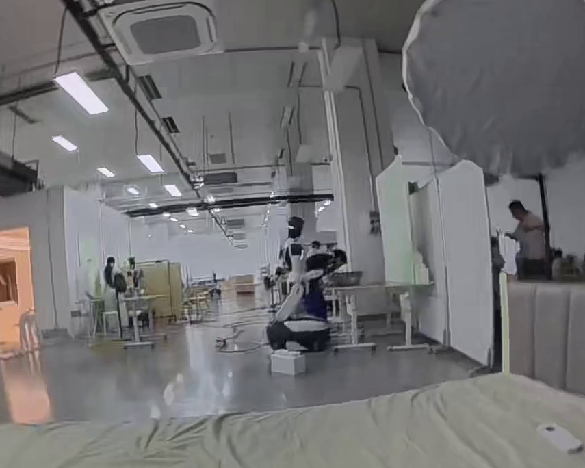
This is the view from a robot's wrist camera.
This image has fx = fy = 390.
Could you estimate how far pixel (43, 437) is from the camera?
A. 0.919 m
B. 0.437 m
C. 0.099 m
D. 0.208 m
A. 0.919 m
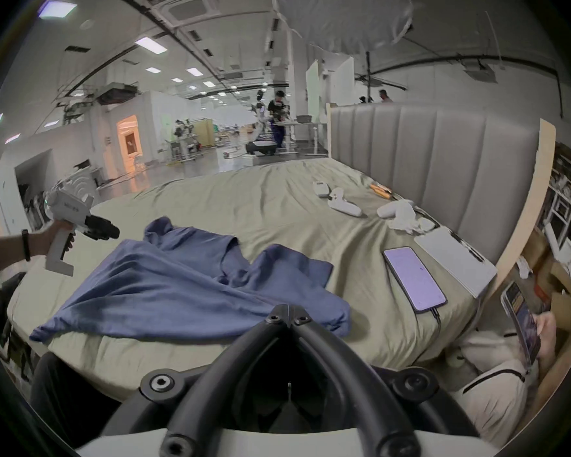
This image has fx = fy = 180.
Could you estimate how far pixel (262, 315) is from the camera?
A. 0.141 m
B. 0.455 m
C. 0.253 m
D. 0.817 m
C. 0.253 m
